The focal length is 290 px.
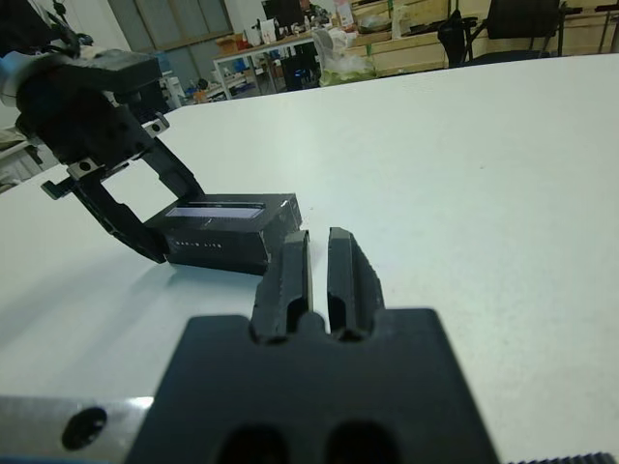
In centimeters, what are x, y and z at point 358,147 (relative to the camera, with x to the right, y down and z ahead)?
(4.8, -12.4, 35.2)

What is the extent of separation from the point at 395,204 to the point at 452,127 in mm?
172

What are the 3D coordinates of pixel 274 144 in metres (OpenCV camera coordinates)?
(-0.068, -0.155, 0.428)

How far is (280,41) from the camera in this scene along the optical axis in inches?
122.61

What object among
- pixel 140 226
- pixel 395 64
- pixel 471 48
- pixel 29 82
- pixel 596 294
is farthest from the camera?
pixel 395 64

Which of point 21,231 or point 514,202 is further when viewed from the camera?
point 21,231

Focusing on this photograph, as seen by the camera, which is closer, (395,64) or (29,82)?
(29,82)

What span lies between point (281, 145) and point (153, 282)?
0.887 feet

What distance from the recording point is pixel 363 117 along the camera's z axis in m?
0.437

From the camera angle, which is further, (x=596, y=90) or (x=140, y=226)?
(x=596, y=90)

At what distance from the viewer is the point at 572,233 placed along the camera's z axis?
0.571 ft

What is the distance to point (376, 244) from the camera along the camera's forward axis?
0.206 meters

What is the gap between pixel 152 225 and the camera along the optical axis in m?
0.225

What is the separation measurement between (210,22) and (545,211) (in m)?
5.545

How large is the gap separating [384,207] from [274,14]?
4.183m

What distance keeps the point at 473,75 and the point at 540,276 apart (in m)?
0.467

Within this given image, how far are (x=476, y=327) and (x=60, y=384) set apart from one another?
0.238 metres

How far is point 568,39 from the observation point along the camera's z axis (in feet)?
5.805

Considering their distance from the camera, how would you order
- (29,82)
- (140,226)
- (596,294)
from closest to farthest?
(596,294) → (29,82) → (140,226)

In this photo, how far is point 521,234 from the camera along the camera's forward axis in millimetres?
183

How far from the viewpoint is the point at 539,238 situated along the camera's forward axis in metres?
0.177

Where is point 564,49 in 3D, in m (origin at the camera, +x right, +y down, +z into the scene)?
(1.602, -1.300, 1.811)

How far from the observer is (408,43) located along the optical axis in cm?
210.2
